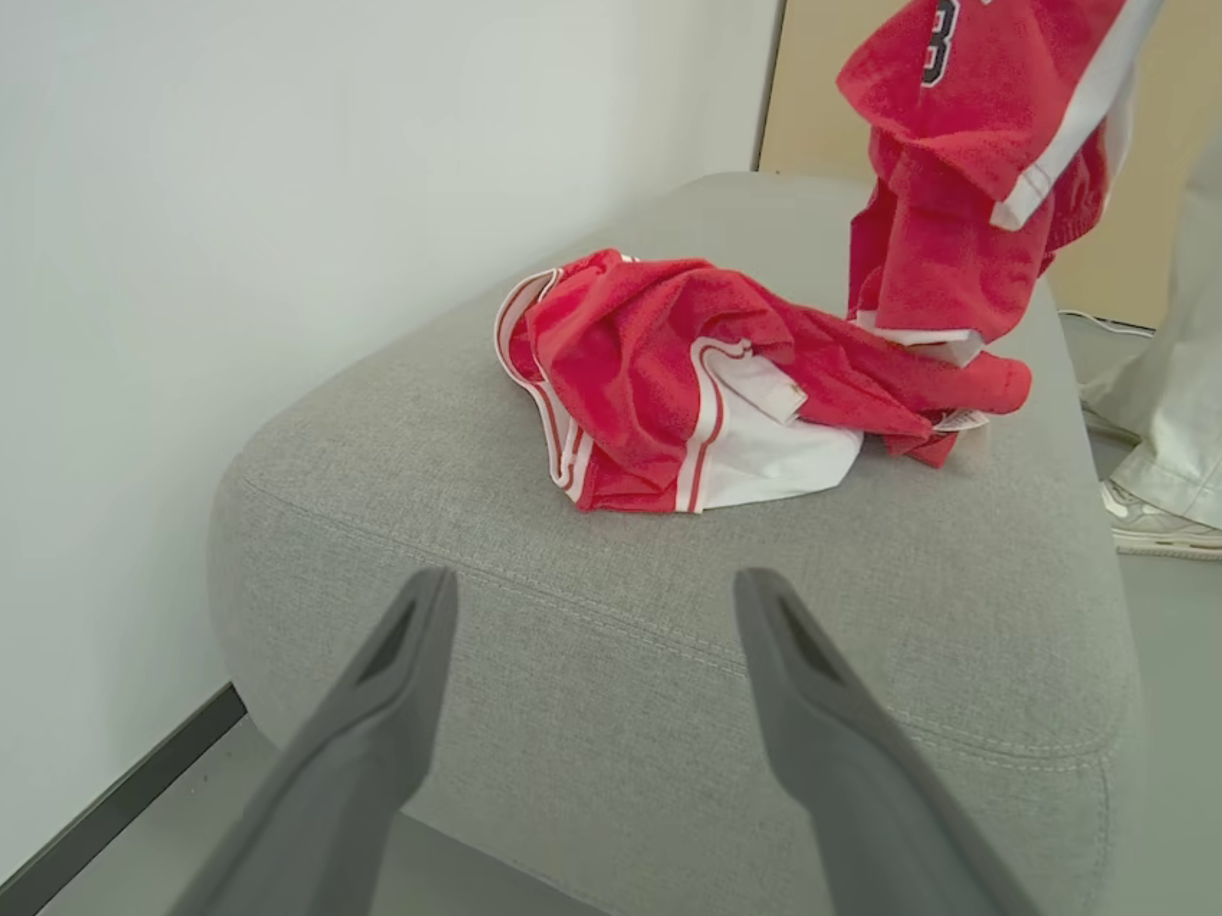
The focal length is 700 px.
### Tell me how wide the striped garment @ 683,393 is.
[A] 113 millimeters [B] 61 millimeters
A

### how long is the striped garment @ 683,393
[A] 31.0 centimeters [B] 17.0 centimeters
A

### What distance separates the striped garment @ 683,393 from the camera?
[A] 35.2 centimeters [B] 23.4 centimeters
A

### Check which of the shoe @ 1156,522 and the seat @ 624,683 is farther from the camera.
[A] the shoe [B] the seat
A

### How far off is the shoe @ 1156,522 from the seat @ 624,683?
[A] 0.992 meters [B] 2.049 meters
A

